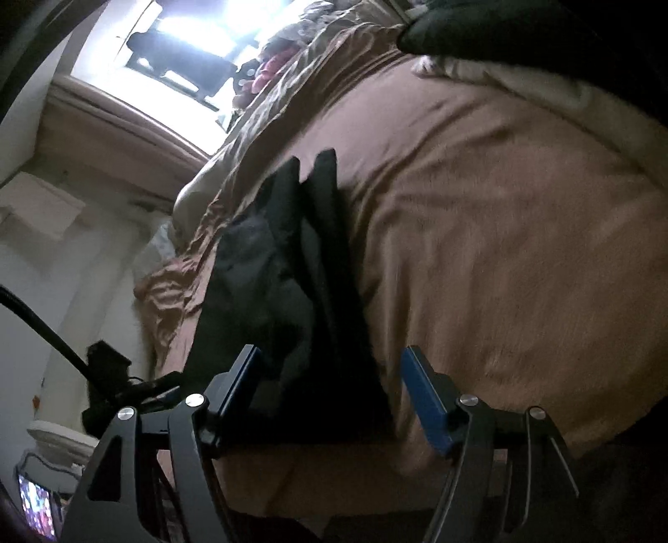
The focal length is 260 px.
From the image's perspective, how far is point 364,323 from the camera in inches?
7.25

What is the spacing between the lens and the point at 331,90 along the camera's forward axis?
591 mm

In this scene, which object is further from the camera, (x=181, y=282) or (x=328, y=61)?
(x=181, y=282)

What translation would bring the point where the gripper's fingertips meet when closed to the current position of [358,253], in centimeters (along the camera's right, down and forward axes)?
(1.9, -6.4, 9.1)

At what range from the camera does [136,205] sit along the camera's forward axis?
147.2 centimetres

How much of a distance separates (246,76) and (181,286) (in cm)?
171.0

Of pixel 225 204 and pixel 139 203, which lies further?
pixel 139 203

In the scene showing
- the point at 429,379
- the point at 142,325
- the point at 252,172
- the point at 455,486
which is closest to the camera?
the point at 455,486

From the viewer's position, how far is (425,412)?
8.1 centimetres

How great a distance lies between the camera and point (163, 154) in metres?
1.254

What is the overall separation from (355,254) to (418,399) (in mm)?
153

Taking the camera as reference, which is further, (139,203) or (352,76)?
(139,203)

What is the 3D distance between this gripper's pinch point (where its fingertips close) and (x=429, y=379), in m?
0.054

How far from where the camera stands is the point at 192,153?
132.2 cm

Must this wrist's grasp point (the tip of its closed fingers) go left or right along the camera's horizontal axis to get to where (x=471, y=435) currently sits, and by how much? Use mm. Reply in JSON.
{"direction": "right", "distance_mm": 37}

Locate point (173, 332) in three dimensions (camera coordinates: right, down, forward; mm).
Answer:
(-651, 183, 904)

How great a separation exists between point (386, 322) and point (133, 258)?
1.765 m

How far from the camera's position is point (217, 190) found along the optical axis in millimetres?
1041

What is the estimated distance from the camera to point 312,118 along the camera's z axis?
2.112ft

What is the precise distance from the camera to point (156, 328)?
985mm

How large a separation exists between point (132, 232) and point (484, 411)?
6.692 feet

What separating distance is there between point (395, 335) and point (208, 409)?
0.119m

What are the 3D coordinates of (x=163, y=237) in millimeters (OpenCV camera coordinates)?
(-930, -272, 1196)

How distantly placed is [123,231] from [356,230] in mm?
1915

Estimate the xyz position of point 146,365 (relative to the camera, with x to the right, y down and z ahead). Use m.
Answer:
(-0.894, 0.371, 0.976)

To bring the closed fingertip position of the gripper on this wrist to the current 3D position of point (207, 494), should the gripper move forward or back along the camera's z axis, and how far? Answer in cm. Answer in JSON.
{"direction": "back", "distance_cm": 9.0}

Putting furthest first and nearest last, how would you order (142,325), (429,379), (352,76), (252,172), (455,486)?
(142,325) → (252,172) → (352,76) → (429,379) → (455,486)
